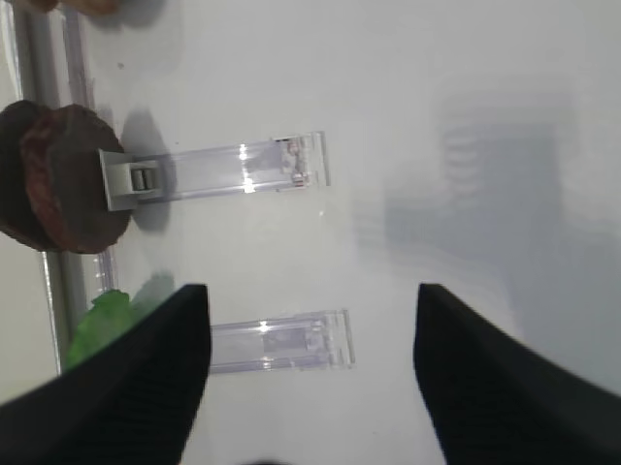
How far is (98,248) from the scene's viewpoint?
28.8cm

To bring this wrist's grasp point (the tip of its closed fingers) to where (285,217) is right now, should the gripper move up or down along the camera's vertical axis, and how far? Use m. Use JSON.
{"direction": "up", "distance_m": 0.025}

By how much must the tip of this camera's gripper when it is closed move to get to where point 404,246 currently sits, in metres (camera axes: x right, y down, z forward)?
(0.063, -0.005, 0.201)

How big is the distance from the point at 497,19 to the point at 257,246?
218mm

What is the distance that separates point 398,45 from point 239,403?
274 mm

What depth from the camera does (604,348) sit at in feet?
1.020

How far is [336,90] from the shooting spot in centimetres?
32.3

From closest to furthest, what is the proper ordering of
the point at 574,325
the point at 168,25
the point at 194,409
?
1. the point at 194,409
2. the point at 574,325
3. the point at 168,25

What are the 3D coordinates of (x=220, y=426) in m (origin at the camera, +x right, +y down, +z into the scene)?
(-0.067, 0.152, 0.346)

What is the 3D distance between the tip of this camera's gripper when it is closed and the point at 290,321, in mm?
219

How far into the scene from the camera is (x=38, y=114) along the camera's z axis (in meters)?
0.283

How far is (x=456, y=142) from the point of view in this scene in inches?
12.40

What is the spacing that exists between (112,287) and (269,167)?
14.7 centimetres

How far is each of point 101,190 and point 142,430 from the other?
0.805 ft

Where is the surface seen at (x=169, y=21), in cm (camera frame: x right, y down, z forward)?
(-10.1, -13.7, 33.4)

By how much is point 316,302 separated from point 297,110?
0.442 ft

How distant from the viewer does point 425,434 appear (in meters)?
0.329

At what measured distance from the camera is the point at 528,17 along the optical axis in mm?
305

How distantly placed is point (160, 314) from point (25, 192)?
0.737 feet

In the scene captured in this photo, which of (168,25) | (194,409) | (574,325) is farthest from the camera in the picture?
(168,25)

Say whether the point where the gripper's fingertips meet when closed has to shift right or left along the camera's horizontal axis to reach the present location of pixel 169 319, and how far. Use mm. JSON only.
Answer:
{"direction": "left", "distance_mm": 29}

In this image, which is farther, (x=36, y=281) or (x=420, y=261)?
(x=36, y=281)

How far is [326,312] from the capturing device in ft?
1.092

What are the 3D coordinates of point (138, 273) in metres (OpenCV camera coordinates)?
(-0.128, 0.041, 0.347)

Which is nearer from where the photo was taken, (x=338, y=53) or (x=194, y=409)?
(x=194, y=409)

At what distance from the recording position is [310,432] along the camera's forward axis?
0.339 metres

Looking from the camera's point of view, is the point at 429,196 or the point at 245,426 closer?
the point at 429,196
